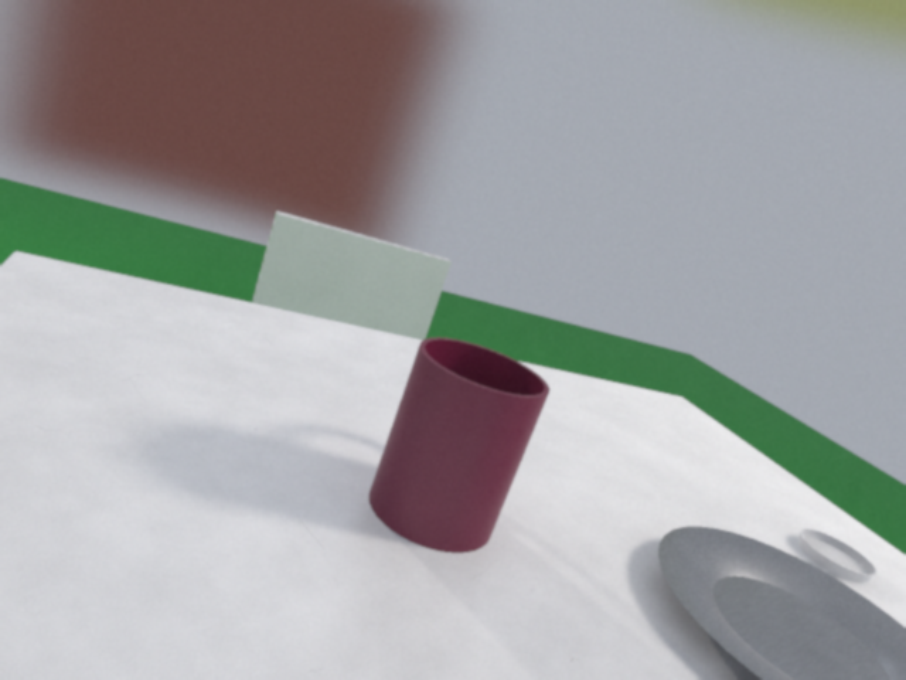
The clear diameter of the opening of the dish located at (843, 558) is 5.6cm.
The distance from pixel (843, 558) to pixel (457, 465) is 38.6cm.
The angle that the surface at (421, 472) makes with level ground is 90 degrees.
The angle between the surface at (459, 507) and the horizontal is 90 degrees.
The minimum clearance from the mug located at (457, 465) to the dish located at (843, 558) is 28.8cm.
